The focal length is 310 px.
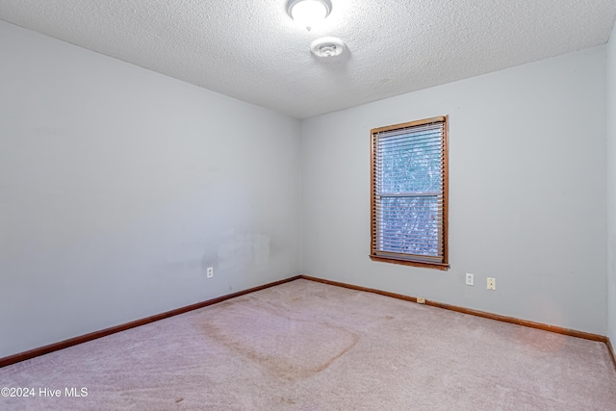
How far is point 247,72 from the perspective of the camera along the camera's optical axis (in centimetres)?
303

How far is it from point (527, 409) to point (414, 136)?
2674 millimetres

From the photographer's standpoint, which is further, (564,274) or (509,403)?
(564,274)

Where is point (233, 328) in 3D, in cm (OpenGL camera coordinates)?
(-68, -112, -281)

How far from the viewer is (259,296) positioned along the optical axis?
3.75 meters

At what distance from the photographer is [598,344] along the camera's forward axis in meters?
2.46

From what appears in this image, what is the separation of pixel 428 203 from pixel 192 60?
2.81 meters

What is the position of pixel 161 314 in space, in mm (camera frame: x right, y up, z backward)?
(-1459, -1081, -3068)

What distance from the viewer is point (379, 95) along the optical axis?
3680 mm

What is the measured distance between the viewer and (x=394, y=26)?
7.39ft

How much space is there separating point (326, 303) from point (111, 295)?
2119mm

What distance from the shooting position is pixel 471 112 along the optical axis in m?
3.16

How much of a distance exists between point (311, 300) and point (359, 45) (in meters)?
2.68

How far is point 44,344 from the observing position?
7.77ft

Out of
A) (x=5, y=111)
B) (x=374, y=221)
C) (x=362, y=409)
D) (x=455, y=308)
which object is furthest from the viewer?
(x=374, y=221)

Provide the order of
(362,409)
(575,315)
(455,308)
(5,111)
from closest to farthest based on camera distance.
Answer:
(362,409) < (5,111) < (575,315) < (455,308)

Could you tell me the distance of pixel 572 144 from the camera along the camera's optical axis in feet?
8.66

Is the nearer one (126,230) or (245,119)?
(126,230)

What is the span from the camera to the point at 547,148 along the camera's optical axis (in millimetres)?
2746

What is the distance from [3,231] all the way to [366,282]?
352 centimetres

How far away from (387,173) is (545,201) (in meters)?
1.58

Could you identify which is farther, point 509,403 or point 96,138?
point 96,138

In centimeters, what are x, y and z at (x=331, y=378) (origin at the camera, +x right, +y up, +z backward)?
(15, -112, -199)
